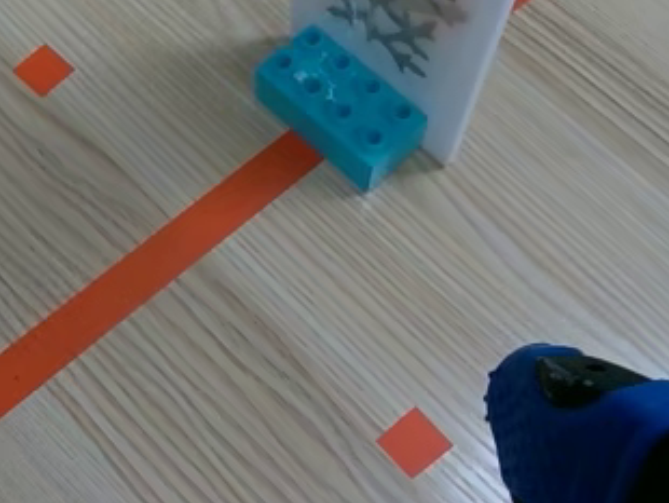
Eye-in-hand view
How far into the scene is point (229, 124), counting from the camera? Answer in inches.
14.1 in

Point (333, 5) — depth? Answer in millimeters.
335 mm

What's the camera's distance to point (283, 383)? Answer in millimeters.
309 mm

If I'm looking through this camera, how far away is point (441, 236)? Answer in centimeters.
34.5 cm

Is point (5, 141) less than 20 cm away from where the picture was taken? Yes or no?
no

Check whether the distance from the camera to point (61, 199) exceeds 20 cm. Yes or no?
yes

